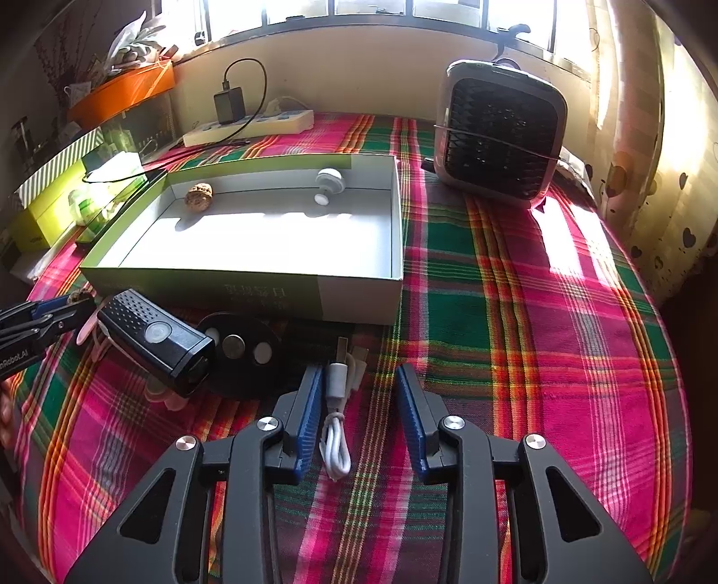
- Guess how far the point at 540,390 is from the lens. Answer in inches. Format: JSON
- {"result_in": 4.7}
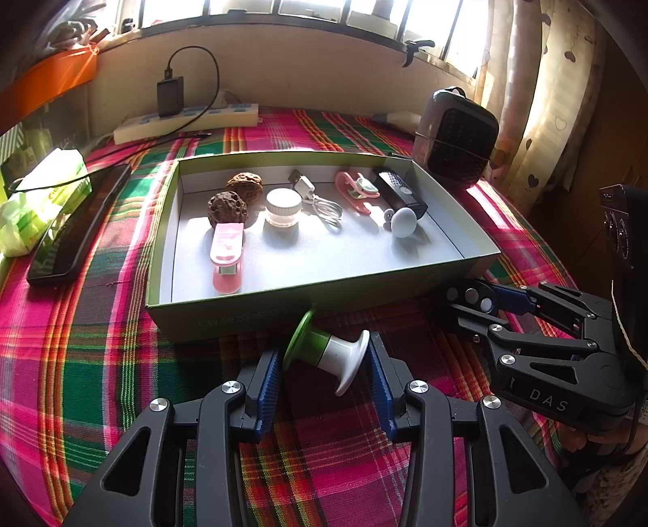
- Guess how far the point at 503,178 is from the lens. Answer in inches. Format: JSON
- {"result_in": 16.6}
